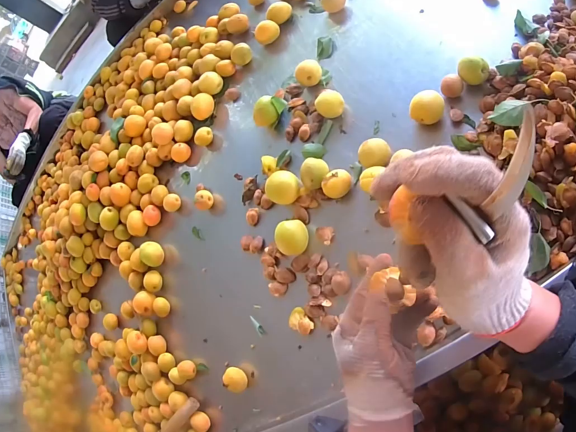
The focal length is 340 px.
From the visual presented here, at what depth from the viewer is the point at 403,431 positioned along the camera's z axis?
253 millimetres

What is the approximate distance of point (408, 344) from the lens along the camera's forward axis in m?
0.280

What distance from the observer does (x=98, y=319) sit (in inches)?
28.25

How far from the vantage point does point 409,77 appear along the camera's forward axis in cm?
44.7

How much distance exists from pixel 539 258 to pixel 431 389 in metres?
0.324

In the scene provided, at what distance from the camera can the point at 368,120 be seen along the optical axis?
18.38 inches

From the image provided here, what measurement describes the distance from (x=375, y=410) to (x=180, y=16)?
3.231ft

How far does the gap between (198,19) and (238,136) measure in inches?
17.67

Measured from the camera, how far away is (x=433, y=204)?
17.2 centimetres

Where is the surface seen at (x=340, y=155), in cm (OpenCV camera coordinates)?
(7.2, -8.6, 47.8)

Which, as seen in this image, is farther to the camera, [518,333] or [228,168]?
[228,168]

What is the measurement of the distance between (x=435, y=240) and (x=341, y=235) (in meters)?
0.277

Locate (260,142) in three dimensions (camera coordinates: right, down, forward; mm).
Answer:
(-49, -123, 571)

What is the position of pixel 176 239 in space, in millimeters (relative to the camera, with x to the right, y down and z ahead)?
(-201, 40, 593)

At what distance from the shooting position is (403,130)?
1.418ft

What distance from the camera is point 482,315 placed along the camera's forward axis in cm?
17.8

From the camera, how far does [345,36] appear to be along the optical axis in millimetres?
523

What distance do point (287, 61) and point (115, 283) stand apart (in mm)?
646

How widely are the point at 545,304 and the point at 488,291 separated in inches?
2.73
